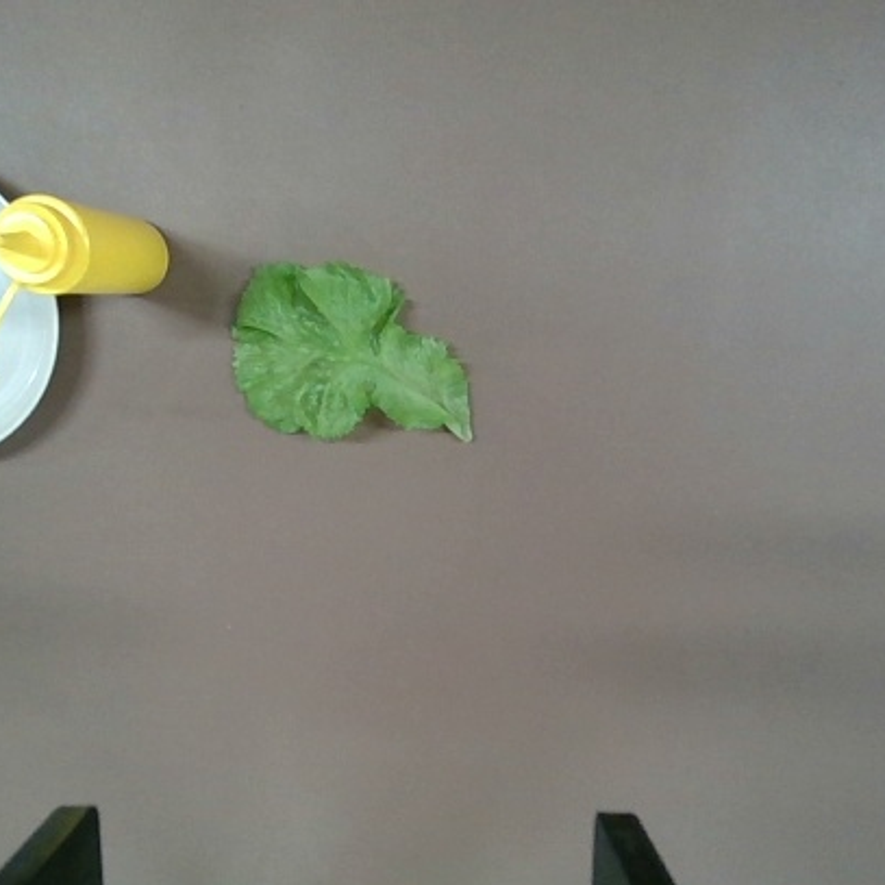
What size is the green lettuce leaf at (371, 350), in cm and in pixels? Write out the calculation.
True size ≈ 14.0 cm
Opposite edges: (235, 349), (448, 352)
Size in the image = √((448 - 235)² + (352 - 349)²) = 213 px
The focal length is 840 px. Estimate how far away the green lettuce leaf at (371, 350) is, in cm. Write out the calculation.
Depth = focal length · true size / size in the image = 840 · 14.0 / 213 = 55.2 cm
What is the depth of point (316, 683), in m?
0.620
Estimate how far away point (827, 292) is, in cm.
53.2
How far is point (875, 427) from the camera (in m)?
0.553
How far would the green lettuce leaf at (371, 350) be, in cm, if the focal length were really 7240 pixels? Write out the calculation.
Depth = focal length · true size / size in the image = 7240 · 14.0 / 213 = 475.9 cm
